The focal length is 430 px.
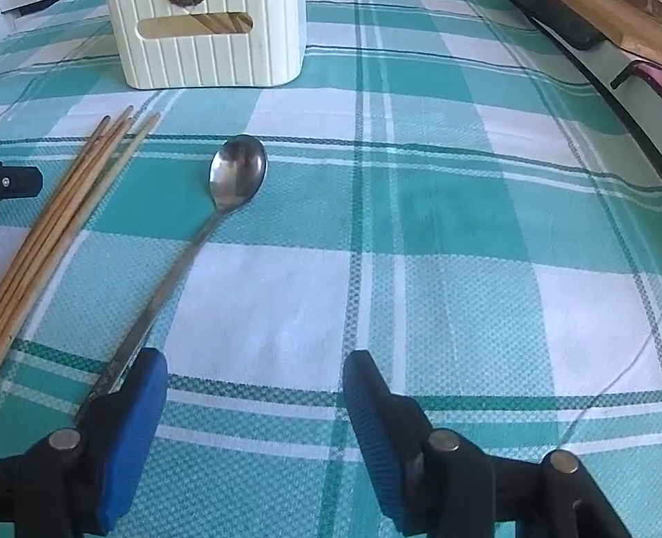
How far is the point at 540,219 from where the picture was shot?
0.237 m

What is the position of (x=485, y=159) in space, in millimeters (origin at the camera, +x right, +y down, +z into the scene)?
(109, -72, 272)

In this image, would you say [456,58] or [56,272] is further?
[456,58]

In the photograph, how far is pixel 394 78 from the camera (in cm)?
34.1

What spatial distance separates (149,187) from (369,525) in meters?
0.218

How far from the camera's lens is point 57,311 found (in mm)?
177

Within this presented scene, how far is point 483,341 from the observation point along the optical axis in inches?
7.30

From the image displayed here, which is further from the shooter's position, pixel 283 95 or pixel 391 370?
pixel 283 95

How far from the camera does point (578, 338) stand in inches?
7.34

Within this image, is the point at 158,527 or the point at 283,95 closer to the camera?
the point at 158,527

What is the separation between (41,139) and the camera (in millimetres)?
272

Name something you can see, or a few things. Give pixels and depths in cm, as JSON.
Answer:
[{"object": "spoon", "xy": [223, 198], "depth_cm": 22.7}]

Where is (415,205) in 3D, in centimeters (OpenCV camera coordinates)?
(4.9, -3.6, 23.9)

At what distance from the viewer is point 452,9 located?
0.504 metres

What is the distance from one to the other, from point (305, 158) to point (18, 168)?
17.4cm

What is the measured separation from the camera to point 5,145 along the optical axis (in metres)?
0.269

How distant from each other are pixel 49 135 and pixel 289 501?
12.58 inches

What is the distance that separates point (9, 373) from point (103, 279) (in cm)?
7.0
